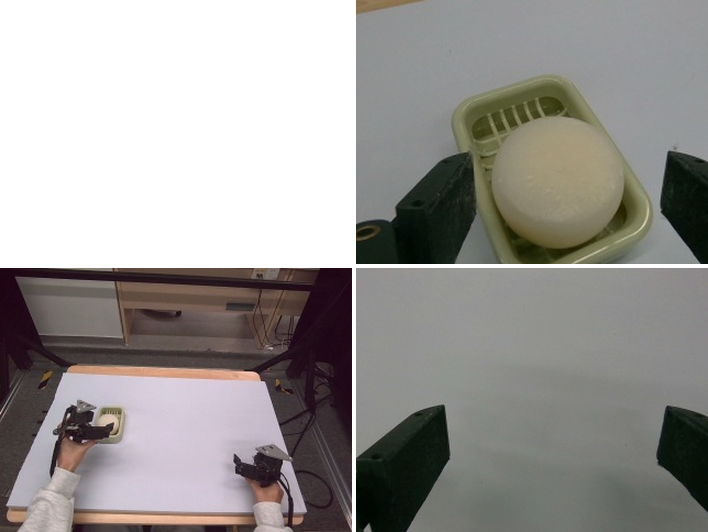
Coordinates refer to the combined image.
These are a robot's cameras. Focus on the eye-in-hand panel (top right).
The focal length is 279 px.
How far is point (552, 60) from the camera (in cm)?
24.4
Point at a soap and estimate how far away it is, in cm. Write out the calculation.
Position in the image: (557, 180)
Endpoints: (530, 118), (586, 239)
Apparent size = sqrt((586 - 530)^2 + (239 - 118)^2) = 133 px
True size: about 6.8 cm
Depth = focal length * true size / apparent size = 279 * 6.8 / 133 = 14.3 cm
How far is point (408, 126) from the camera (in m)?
0.21
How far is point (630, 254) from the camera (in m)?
0.16
